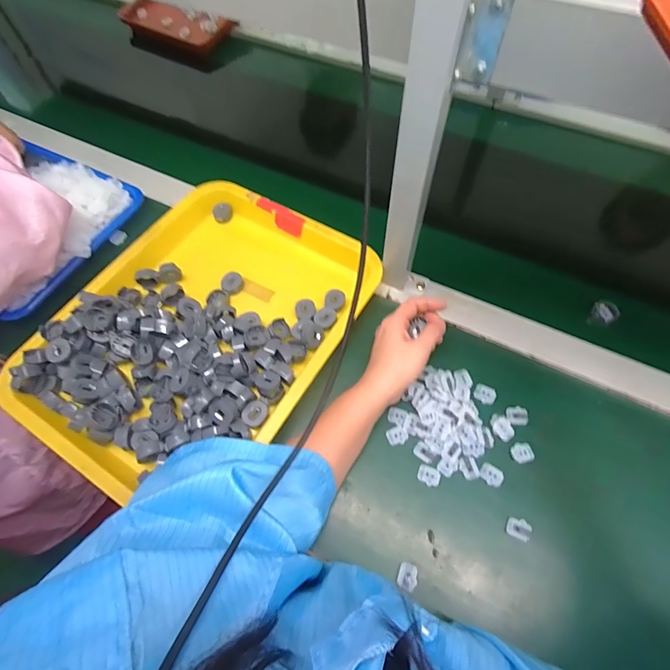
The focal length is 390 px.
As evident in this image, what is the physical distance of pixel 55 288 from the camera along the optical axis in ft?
1.635

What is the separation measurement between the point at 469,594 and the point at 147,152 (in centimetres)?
130.7

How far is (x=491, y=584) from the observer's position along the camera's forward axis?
355mm

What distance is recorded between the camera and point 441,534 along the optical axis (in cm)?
37.4

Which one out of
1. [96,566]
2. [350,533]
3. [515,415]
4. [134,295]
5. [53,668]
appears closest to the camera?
[53,668]

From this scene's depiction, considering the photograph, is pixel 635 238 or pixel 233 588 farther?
pixel 635 238

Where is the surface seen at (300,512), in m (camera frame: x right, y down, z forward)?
(-0.030, 0.153, 0.334)

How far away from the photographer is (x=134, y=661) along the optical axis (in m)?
0.202

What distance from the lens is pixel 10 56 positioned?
186.9cm

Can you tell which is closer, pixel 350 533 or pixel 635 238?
pixel 350 533

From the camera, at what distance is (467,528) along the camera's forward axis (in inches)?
14.78

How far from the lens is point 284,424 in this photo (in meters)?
0.399

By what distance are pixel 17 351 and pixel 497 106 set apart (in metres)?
0.819

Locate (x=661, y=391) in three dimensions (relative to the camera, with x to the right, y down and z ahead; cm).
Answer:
(36.3, 6.3, 43.1)

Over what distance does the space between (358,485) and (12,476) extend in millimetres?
634

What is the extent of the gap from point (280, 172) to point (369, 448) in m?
0.963

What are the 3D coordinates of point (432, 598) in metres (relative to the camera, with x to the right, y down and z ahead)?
(0.088, 0.237, 0.348)

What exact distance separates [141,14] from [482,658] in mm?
1203

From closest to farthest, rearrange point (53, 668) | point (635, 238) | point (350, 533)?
point (53, 668), point (350, 533), point (635, 238)

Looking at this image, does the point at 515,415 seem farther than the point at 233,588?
Yes

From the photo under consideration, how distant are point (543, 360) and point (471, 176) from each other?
1.730 feet

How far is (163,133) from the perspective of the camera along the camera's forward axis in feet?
3.457

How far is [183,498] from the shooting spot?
0.299m
